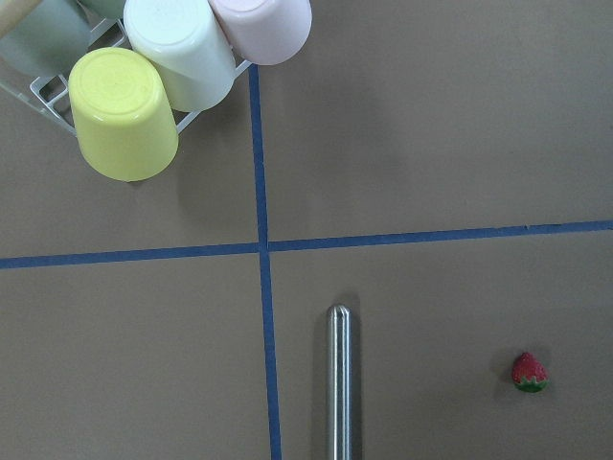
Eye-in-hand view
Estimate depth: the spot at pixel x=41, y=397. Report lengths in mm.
414 millimeters
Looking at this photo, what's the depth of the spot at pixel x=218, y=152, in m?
0.441 meters
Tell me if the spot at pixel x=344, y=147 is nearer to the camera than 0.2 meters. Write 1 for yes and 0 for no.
0
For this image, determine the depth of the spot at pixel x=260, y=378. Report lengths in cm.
42.4 centimeters
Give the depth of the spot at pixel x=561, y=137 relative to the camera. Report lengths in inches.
18.1 inches
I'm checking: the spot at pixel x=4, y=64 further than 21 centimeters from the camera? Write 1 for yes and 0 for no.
1
